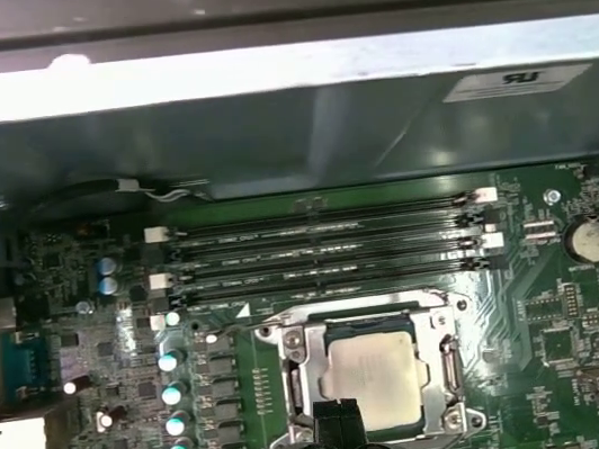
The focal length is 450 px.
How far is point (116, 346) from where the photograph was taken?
206mm

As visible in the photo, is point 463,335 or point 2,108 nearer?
point 2,108

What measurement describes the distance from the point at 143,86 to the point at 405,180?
16.6cm

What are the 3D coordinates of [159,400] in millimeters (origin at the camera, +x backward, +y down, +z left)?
(-204, 81, 65)

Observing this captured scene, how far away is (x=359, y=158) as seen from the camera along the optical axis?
6.55 inches

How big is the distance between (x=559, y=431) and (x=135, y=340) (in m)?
0.21

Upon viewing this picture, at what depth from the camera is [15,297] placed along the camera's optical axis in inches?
7.33

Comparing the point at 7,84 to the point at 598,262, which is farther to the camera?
the point at 598,262

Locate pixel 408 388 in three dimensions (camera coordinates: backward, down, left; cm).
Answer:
(-19.9, 7.5, -4.9)

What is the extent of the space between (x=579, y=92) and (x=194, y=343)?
0.18 m

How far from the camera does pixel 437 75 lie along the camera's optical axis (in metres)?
0.07

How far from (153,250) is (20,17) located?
14.1cm

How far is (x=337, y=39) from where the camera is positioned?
65 millimetres

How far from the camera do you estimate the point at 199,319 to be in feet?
0.68

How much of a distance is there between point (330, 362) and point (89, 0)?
170 millimetres

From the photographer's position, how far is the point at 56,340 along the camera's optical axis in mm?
206

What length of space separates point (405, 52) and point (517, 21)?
0.057 feet

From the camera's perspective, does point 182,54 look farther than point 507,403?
No

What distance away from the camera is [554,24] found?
0.07m

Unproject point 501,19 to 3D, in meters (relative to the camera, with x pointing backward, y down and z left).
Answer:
(-0.066, -0.030, -0.030)

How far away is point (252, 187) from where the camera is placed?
204mm
